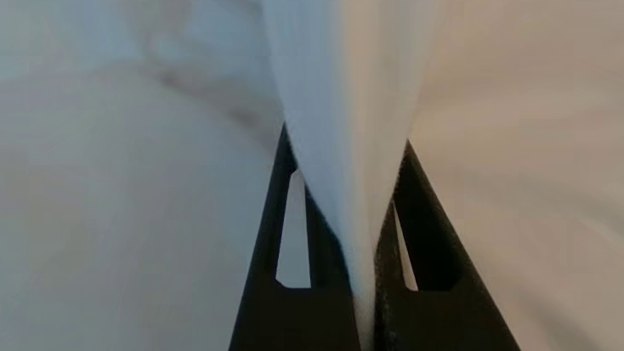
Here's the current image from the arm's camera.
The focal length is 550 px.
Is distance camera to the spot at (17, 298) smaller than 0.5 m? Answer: Yes.
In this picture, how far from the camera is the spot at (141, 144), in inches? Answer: 8.8 in.
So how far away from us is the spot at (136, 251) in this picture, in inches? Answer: 8.3 in.
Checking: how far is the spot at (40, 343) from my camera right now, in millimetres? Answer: 201 mm.
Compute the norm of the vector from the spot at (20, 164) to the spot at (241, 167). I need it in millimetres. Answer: 90 mm.
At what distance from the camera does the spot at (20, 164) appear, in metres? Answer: 0.220 m.
